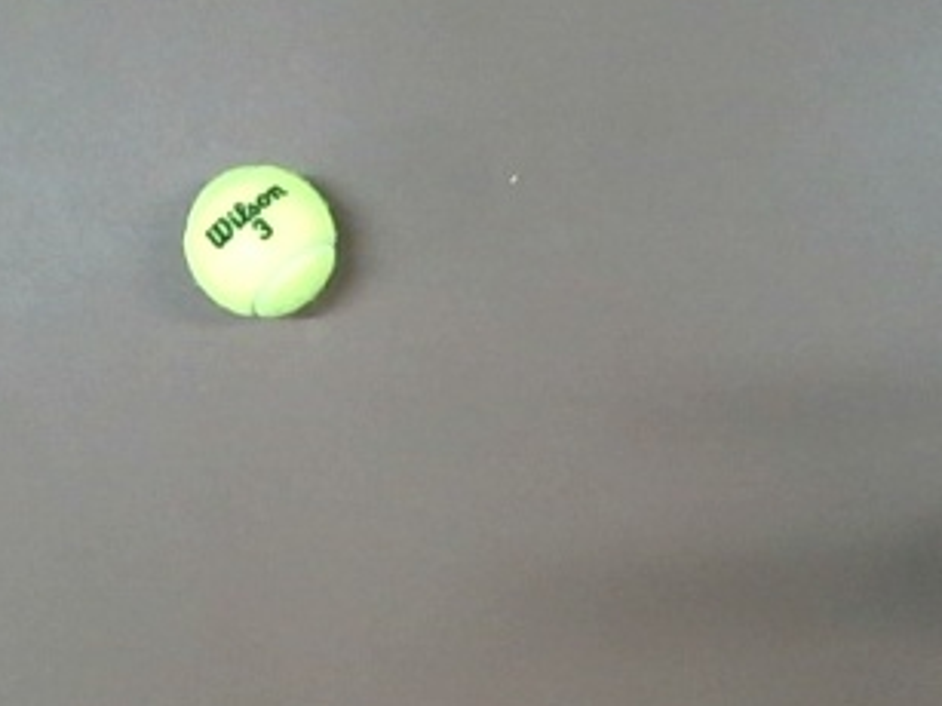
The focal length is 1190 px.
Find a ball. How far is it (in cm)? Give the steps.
Pixel: (259, 240)
Endpoints: (185, 242), (335, 242)
Size in the image = 335 − 185 = 150 px
Actual size ≈ 6.7 cm
Depth = focal length × actual size ÷ size in the image = 1190 × 6.7 ÷ 150 = 53.2 cm
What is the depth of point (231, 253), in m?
0.525
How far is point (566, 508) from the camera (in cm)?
60.4
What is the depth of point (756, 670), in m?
0.619
